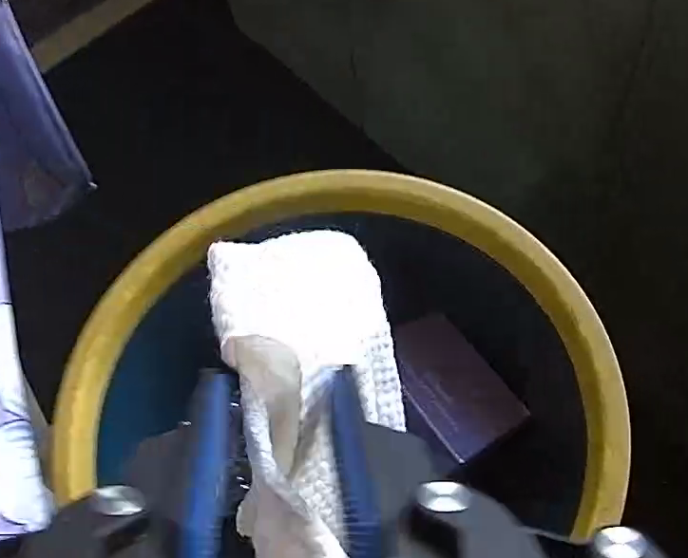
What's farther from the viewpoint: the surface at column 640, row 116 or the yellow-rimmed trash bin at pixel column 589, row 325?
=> Farther: the surface at column 640, row 116
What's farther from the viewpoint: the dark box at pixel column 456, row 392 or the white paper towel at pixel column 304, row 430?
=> Farther: the dark box
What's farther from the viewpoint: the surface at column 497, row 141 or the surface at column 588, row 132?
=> Farther: the surface at column 497, row 141
